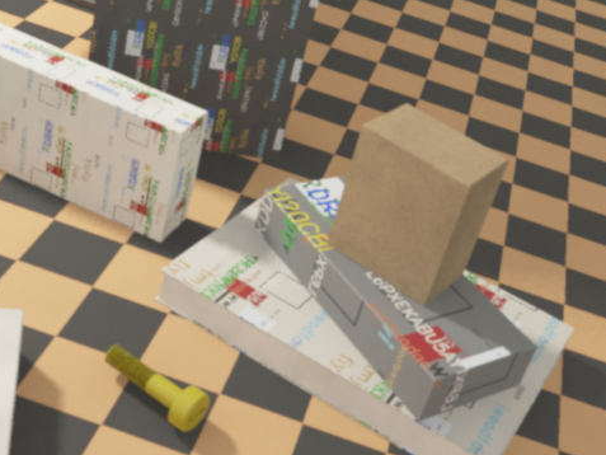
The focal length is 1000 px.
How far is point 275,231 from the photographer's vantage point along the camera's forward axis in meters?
0.65

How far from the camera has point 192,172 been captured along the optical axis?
26.53 inches

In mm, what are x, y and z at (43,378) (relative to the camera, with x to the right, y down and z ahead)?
(-141, 82, 554)

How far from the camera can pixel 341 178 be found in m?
0.68

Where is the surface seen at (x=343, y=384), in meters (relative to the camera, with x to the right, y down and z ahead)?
(0.023, 0.090, 0.576)

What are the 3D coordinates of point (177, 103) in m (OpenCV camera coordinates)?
(-0.082, -0.081, 0.653)

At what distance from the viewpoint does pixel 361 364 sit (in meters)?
0.58

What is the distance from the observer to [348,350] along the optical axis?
23.32 inches

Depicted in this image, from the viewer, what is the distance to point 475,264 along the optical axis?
73.9cm

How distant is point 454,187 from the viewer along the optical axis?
545 mm

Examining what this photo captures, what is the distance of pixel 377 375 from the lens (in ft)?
1.90

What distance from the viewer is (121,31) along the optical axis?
71.3cm

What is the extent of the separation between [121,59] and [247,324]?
24.2 cm
